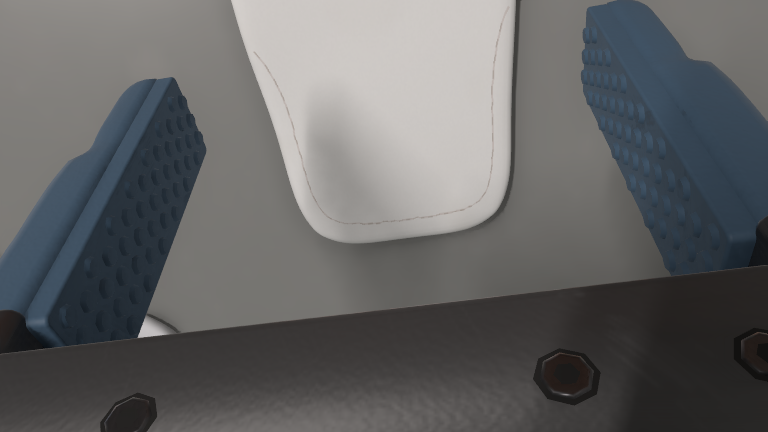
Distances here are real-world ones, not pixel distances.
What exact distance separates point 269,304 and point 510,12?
0.388 ft

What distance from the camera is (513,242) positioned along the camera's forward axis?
7.66 inches

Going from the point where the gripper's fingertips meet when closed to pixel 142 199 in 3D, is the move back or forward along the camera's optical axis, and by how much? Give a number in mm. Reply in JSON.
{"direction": "back", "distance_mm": 20}

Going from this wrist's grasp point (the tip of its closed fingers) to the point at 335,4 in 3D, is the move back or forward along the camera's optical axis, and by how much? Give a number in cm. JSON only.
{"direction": "forward", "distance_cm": 4.6}

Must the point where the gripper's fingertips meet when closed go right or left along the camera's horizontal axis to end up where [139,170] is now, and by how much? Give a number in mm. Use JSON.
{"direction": "left", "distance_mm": 39}

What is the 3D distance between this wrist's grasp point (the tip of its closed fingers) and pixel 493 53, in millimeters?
62

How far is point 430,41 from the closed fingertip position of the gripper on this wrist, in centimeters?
5.5

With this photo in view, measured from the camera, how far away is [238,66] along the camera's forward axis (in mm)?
177

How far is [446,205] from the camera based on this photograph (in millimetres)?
184

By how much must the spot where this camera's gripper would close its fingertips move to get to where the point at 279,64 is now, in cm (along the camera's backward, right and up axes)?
(-5.1, -2.8, 1.6)

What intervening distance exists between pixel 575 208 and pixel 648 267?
0.033 metres

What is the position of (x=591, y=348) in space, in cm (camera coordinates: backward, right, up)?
(-4.7, 1.6, -1.0)

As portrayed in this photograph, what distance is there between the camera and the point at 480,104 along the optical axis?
0.568 ft

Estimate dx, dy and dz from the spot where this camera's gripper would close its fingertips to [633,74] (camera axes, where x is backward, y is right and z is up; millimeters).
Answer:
(29, 37, -5)

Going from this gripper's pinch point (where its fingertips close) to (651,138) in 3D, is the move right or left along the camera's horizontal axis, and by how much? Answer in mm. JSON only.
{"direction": "right", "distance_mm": 37}

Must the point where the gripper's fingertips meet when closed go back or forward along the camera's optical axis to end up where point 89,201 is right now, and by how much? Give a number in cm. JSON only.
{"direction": "back", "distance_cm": 2.9}

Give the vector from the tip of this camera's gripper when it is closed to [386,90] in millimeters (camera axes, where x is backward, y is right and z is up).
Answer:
(-54, 1, 10)

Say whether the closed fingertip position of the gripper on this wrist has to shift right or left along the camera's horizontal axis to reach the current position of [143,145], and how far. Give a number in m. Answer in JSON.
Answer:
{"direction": "left", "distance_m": 0.039}

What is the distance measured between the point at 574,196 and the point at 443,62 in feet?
0.196

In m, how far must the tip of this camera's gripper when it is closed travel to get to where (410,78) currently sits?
0.055
